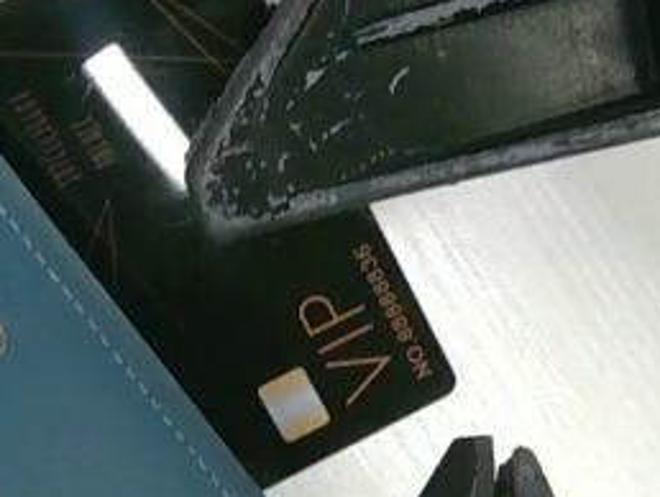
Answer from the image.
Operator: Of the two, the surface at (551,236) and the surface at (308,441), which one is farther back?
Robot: the surface at (551,236)
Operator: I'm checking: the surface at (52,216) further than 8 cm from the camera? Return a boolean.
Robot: true
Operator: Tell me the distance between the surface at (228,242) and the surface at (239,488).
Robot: about 3.8 cm
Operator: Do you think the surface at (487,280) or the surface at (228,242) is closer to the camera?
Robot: the surface at (228,242)
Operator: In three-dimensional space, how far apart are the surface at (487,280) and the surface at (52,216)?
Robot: about 12.4 cm
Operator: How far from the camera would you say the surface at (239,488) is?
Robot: about 15.7 cm
